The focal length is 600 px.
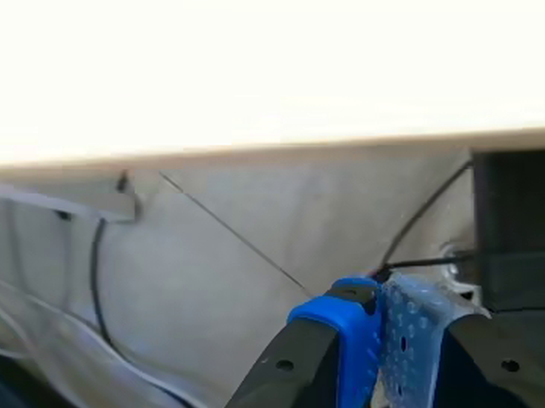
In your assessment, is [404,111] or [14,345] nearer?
[404,111]

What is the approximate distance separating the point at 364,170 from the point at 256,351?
0.262m

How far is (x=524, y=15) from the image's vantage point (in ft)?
0.308

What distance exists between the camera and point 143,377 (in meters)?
0.743

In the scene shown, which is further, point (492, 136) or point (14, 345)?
point (14, 345)

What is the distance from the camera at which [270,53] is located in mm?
96

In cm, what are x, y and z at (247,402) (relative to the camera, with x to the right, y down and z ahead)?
(-0.3, 2.7, 7.8)

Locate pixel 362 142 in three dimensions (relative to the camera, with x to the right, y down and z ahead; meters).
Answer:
(0.014, -0.009, 0.094)

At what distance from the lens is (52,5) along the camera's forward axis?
10.0cm

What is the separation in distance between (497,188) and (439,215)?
42.6 centimetres

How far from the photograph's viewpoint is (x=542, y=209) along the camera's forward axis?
299 millimetres

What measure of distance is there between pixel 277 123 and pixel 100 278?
70.1 cm

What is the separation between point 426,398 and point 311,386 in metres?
0.028

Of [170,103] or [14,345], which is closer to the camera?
[170,103]

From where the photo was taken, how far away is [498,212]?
0.999 feet

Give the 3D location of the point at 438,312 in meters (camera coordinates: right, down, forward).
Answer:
(0.029, 0.019, 0.100)

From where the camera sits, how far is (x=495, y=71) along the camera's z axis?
0.093 meters

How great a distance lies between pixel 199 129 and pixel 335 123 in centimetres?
2.1

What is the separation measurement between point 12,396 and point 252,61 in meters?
0.690

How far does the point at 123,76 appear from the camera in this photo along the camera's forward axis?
9.8 centimetres

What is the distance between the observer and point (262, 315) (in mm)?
736
